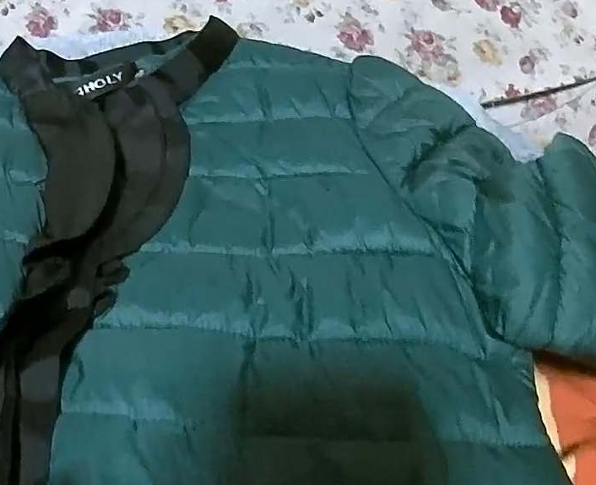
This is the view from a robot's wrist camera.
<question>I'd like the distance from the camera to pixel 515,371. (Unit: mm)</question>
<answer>217 mm</answer>
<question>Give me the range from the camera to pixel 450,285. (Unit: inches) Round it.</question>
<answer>10 in</answer>
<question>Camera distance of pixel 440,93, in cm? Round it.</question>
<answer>34 cm</answer>
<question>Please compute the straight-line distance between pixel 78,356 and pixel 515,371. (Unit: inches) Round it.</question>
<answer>7 in</answer>
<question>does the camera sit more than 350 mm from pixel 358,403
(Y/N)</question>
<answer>N</answer>
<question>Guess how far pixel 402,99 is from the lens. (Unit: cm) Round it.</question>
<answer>32 cm</answer>
